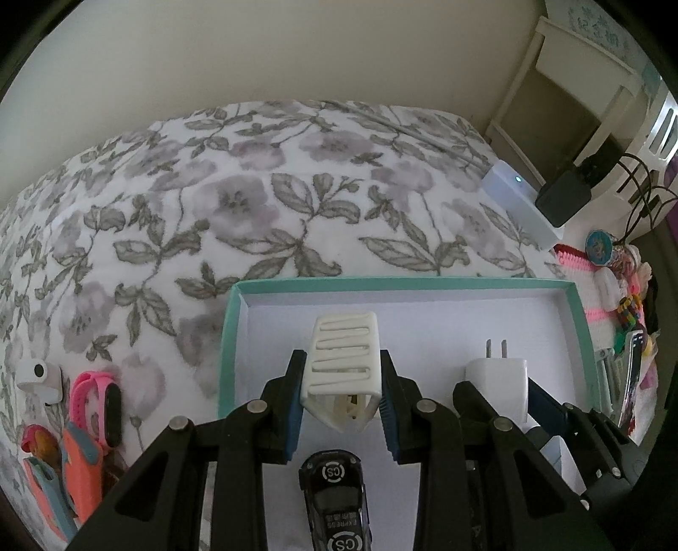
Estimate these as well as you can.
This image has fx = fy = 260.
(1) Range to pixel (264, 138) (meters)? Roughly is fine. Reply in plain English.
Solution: The depth of pixel (264, 138) is 0.24 meters.
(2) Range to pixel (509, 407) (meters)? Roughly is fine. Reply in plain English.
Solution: The depth of pixel (509, 407) is 0.12 meters.
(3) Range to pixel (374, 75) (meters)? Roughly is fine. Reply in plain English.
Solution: The depth of pixel (374, 75) is 0.30 meters.
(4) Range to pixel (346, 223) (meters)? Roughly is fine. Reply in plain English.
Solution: The depth of pixel (346, 223) is 0.20 meters.
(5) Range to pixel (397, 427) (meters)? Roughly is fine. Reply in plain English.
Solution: The depth of pixel (397, 427) is 0.07 meters.
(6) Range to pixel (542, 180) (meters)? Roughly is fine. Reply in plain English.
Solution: The depth of pixel (542, 180) is 0.29 meters.
